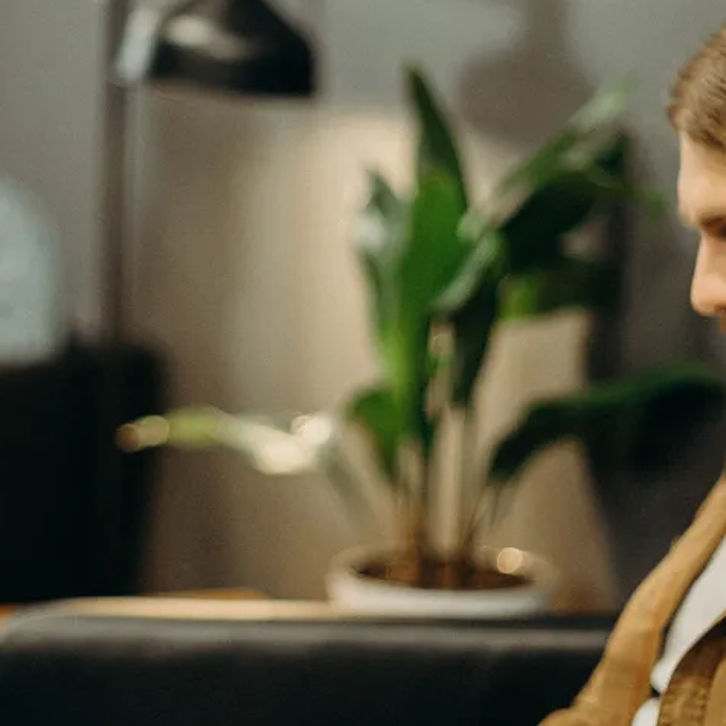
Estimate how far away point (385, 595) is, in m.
2.076
